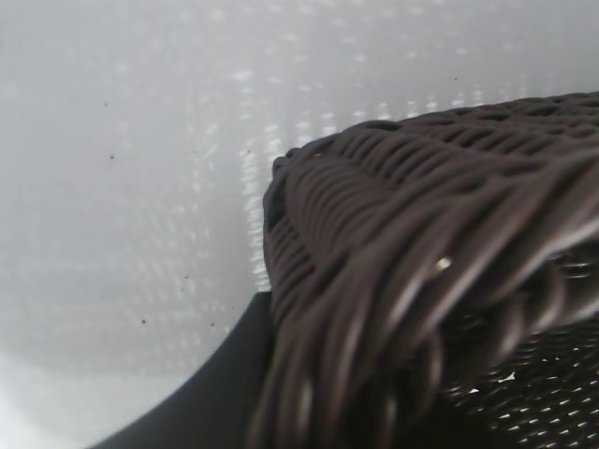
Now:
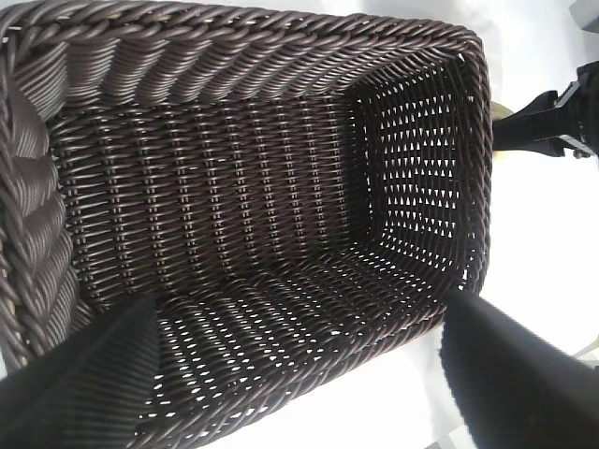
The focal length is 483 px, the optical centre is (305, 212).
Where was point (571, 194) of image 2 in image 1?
out of view
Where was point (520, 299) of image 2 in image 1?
out of view
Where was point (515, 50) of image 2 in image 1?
out of view
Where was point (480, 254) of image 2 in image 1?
out of view
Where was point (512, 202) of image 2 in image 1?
out of view
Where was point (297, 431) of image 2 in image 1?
out of view
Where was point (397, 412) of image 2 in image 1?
out of view
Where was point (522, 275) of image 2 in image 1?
out of view
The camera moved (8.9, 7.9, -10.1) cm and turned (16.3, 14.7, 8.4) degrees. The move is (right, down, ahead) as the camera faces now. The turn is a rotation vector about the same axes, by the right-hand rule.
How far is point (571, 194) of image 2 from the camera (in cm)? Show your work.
In image 1: out of view, so can't triangulate
Depth ≈ 61.0 cm
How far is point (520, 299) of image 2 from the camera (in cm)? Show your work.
In image 1: out of view, so can't triangulate
Depth ≈ 56.3 cm
